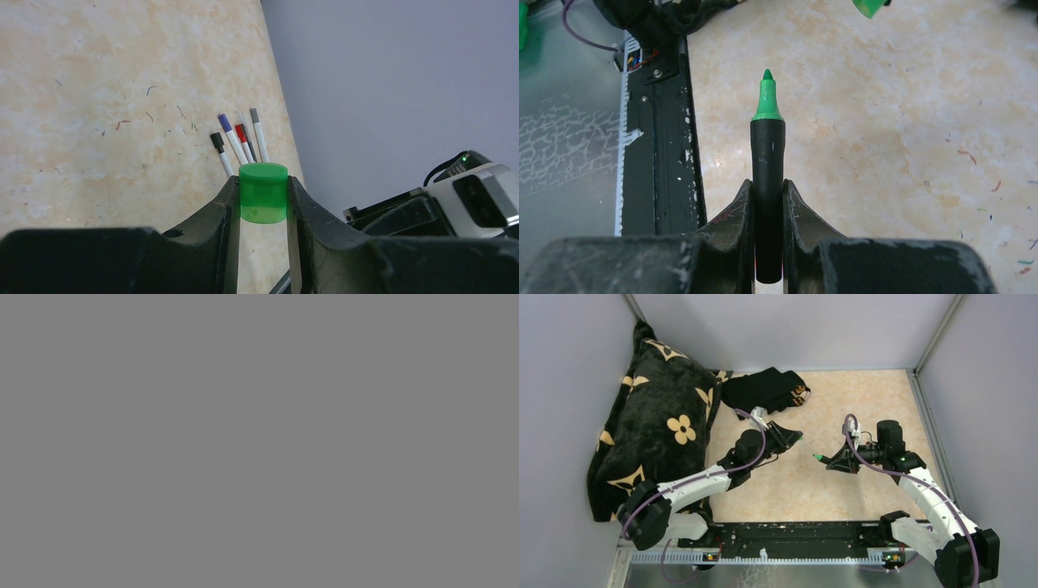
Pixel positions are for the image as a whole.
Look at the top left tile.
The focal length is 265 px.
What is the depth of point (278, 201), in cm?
13.7
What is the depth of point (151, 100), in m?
0.342
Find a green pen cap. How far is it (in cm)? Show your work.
Location: (263, 192)
Edge pixels: (263, 162), (263, 224)
Span in the image = 224 - 162 = 62 px
True span ~ 3.3 cm
Depth = focal length * true span / span in the image = 265 * 3.3 / 62 = 14.1 cm
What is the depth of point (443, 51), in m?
0.586
